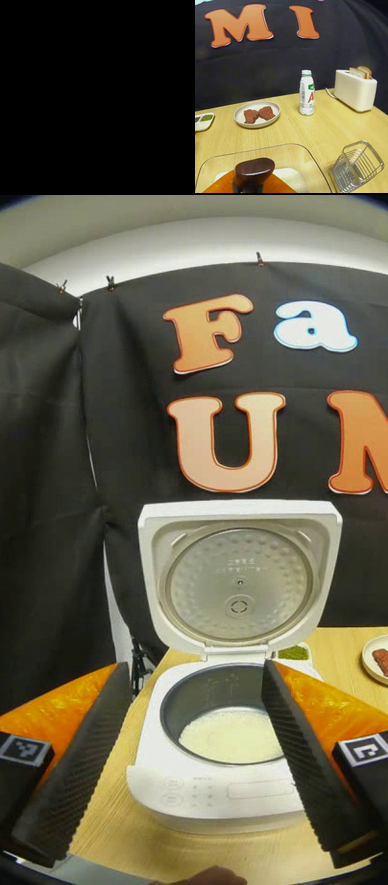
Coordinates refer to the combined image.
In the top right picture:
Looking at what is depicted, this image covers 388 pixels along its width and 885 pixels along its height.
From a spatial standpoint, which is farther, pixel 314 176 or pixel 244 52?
pixel 244 52

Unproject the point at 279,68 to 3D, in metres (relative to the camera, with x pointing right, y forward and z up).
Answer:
(-0.065, 0.755, 0.192)

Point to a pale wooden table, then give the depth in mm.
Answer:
[308, 131], 419 mm

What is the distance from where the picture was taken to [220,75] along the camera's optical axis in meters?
0.67

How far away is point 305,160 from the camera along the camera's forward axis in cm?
29.4

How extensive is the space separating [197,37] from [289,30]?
0.55 metres

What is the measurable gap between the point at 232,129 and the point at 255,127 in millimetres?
104

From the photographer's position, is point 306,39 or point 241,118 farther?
point 306,39

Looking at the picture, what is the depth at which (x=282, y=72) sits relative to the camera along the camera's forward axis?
0.77 metres

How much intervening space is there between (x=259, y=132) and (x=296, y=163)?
0.20 meters

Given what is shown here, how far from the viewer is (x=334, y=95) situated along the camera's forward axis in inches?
27.80

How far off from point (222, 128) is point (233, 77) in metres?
0.39

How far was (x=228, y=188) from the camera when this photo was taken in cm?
6.8

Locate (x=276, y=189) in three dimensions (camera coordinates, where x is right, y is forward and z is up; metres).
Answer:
(-0.004, 0.079, -0.089)

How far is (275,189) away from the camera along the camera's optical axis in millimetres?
80

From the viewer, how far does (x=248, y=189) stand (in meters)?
0.07

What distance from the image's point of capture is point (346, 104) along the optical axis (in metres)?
0.60

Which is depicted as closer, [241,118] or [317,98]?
[241,118]
